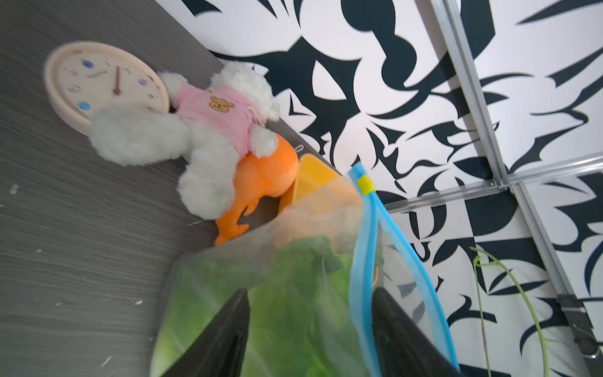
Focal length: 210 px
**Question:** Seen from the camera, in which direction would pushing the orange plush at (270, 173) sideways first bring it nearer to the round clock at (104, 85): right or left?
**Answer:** Left

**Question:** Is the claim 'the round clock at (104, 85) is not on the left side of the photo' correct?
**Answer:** No

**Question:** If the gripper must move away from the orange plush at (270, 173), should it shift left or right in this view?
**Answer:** Right

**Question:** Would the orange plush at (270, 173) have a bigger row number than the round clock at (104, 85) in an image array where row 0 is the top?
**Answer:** Yes

